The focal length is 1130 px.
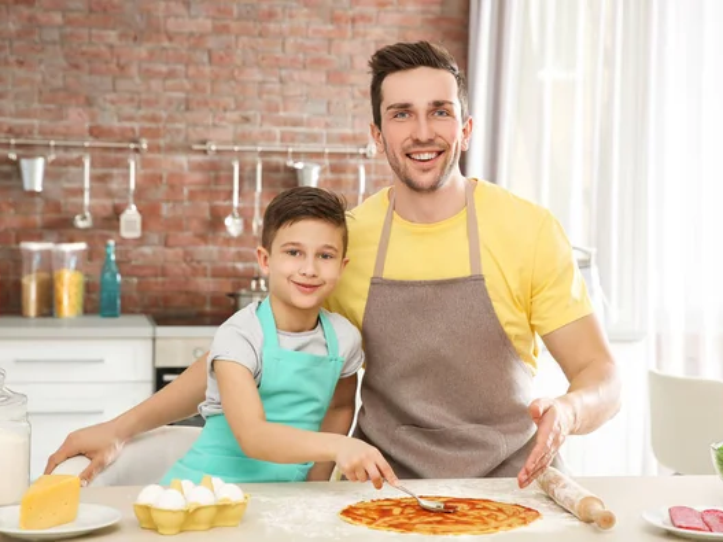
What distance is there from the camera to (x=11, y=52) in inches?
177

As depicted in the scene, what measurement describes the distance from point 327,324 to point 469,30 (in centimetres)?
291

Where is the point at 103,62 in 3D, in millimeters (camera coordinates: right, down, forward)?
(-1043, -843, 4566)

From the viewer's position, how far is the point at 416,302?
227 cm

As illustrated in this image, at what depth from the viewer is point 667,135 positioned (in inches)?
163

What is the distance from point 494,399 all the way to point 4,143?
9.61 ft

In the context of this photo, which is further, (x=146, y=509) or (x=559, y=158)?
(x=559, y=158)

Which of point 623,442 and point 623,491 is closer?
point 623,491

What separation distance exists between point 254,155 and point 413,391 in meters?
2.62

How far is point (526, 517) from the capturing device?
1.63 metres

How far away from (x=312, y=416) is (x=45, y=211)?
2.77 m

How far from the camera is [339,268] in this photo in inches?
84.5

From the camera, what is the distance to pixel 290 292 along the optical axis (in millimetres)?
2078

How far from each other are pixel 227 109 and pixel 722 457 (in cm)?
329

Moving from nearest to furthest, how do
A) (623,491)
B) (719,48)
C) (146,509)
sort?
1. (146,509)
2. (623,491)
3. (719,48)

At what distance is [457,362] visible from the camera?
7.31ft

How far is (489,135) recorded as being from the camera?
4.60 m

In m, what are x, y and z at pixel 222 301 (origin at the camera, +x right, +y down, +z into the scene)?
(-0.58, 0.13, 4.69)

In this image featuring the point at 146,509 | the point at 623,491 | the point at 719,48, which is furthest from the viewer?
the point at 719,48

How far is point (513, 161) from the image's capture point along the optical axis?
459cm

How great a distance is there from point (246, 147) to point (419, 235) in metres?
2.46

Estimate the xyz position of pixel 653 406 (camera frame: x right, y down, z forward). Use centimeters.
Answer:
(85, 39, 325)

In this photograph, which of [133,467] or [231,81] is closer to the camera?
[133,467]
